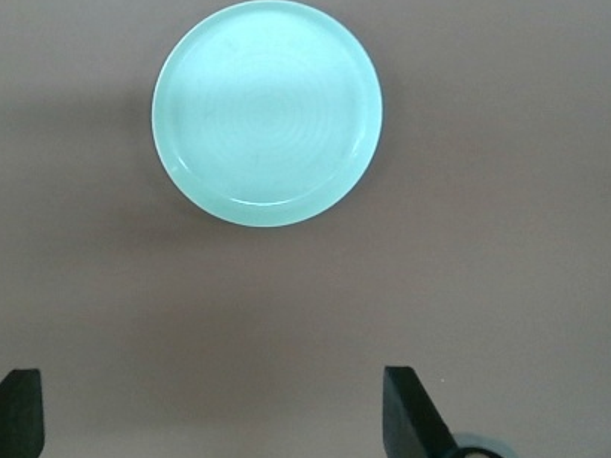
wrist-cam end effector alignment to the plate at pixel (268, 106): 0.026 m right, 0.080 m up
axial distance tip to the plate: 0.315 m
